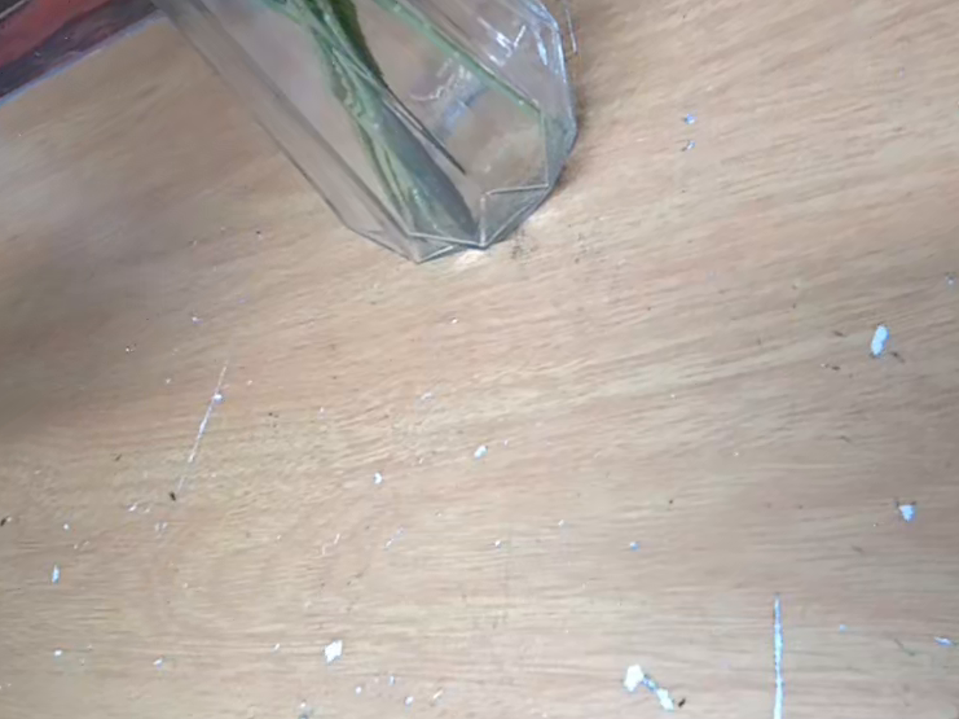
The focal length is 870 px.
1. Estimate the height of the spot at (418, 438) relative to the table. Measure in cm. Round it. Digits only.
0
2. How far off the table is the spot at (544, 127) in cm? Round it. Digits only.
2
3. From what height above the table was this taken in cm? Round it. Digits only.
24
